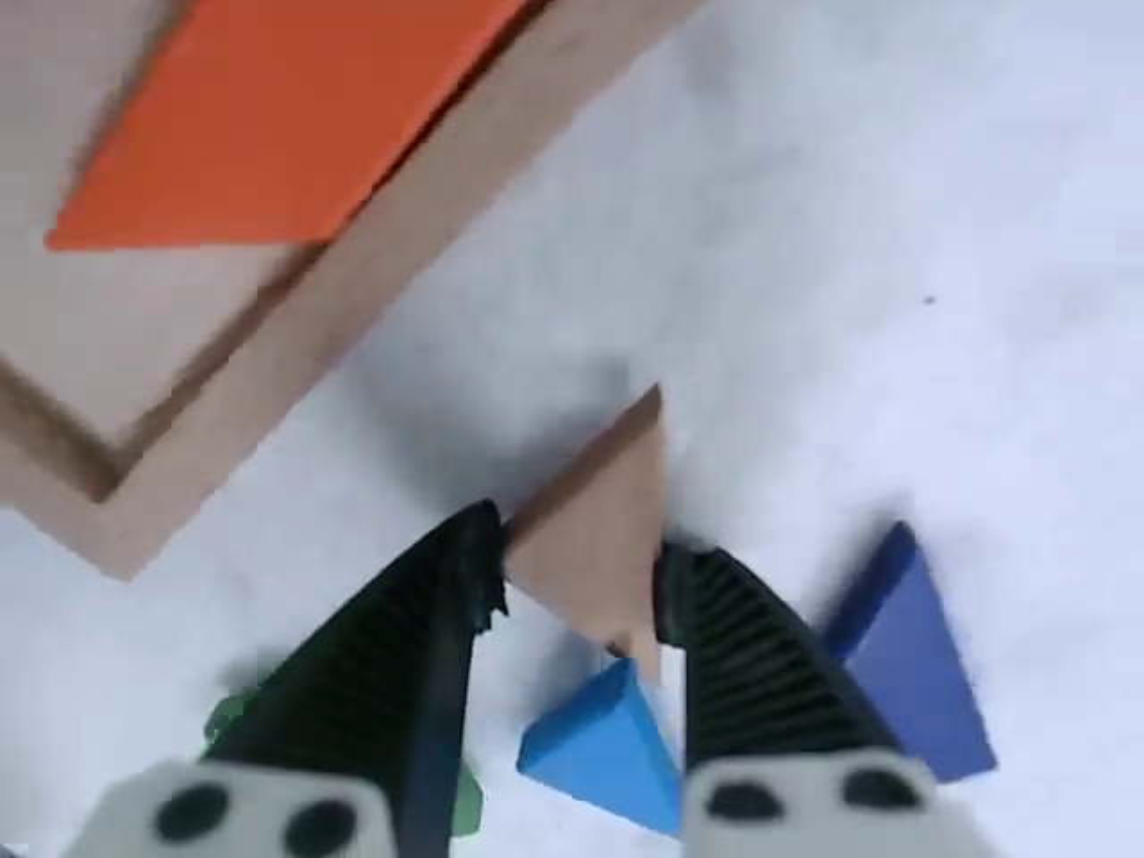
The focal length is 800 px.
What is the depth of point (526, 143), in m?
0.089
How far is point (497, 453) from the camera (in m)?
0.114
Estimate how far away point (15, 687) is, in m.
0.131
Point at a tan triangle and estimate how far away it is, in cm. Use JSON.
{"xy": [599, 485], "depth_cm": 10.4}
